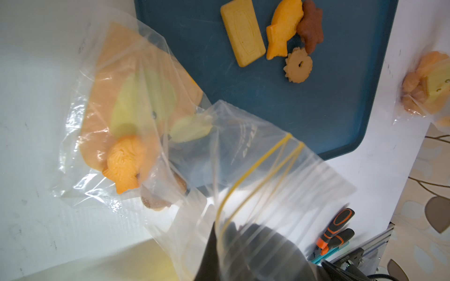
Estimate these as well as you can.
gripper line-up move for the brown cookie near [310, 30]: 10.3 cm to the right / 11.3 cm up
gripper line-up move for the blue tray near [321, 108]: 15.6 cm to the right / 1.6 cm up
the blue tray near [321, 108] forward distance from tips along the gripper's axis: 18.4 cm
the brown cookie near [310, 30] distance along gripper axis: 16.2 cm
